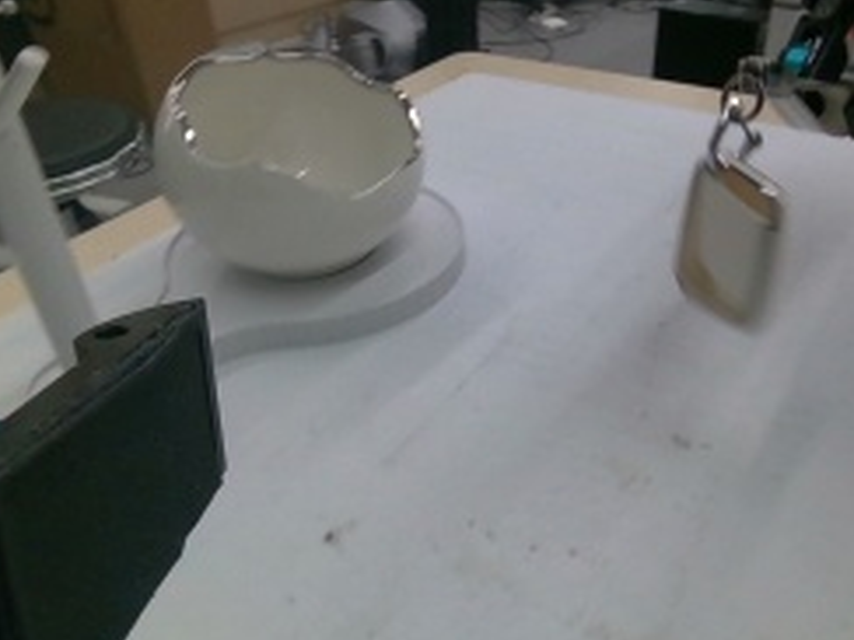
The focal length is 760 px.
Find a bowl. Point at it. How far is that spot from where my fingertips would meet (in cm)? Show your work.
Where the fingertips would meet: at (569, 340), depth: about 11.4 cm
Bowl: at (285, 138), depth: about 43.5 cm
Ahead = object depth - fingertip depth = 43.5 - 11.4 = 32.1 cm
Right of the fingertips: about -13.5 cm
Down from the fingertips: about -9.5 cm
Distance = sqrt(ahead^2 + right^2 + down^2) = sqrt(32.1^2 + (-13.5)^2 + (-9.5)^2) = 36.1 cm
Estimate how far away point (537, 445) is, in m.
0.318
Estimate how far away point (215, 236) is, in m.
0.367
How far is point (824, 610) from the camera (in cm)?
25.4
